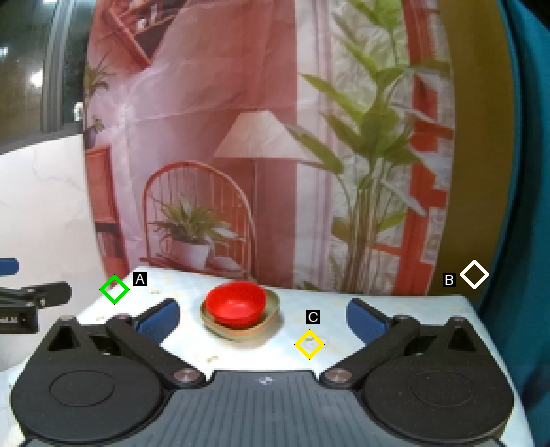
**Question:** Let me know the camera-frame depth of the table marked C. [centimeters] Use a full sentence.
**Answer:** The distance between the camera and the table marked C comes out to 46.7 cm.

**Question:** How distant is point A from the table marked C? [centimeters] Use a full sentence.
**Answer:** The actual distance between the table marked C and point A is close to 55.0 cm.

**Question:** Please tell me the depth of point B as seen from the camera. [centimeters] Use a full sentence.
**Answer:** Measured from the camera, point B is 58.2 cm away.

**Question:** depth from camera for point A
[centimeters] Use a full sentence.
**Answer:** The camera is separated from point A by 64.0 cm.

